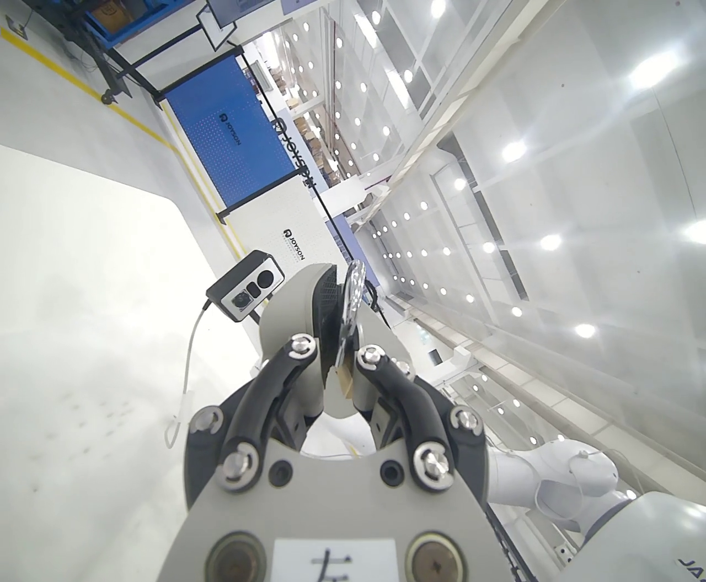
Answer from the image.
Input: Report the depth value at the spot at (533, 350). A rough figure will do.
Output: Around 4.5 metres.
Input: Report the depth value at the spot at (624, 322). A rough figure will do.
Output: Around 2.9 metres.
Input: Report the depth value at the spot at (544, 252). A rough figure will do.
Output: Around 3.6 metres.
